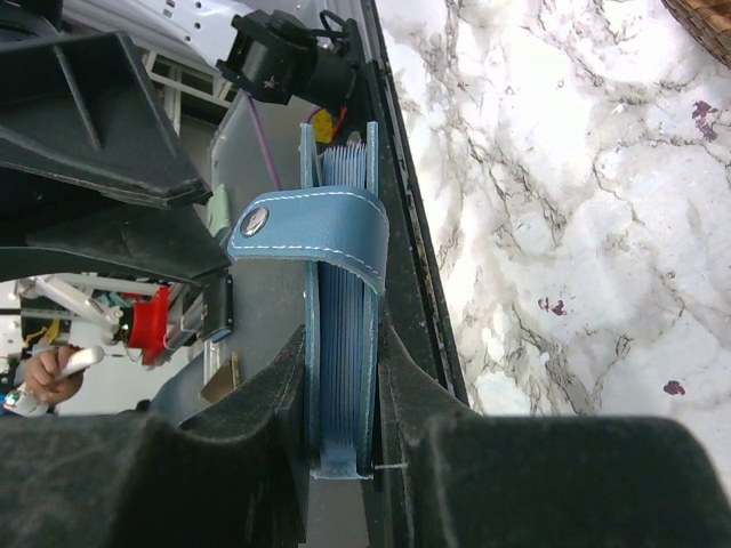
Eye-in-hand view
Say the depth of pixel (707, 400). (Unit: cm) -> 22.1
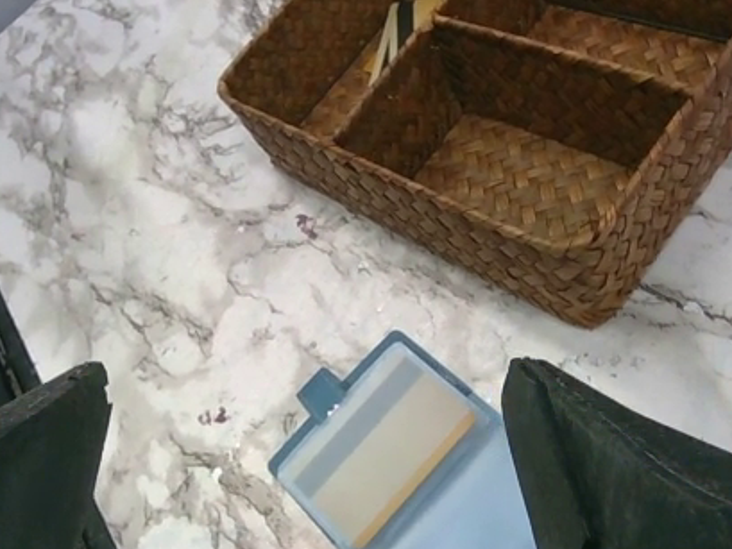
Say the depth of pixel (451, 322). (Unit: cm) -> 38.3
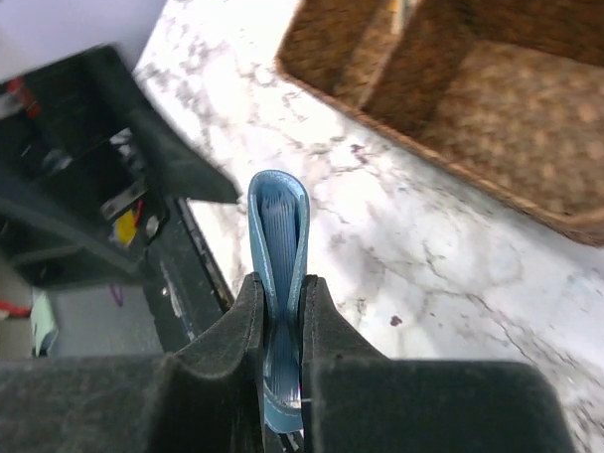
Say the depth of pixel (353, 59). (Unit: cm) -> 36.0
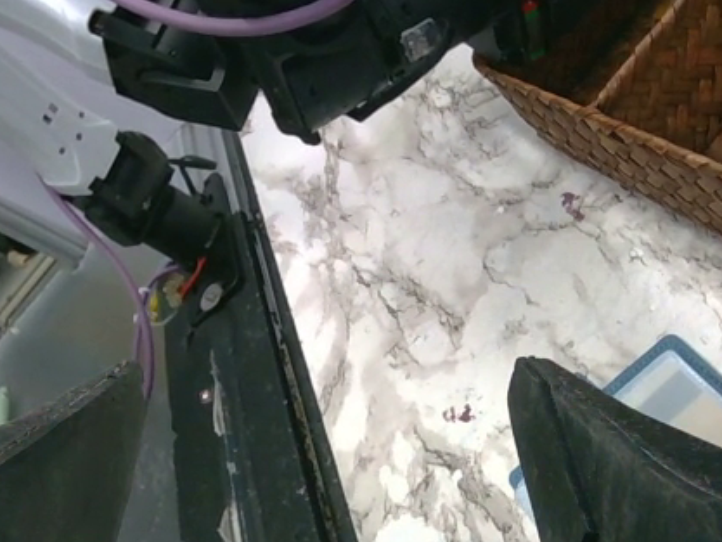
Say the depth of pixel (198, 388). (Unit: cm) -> 56.9
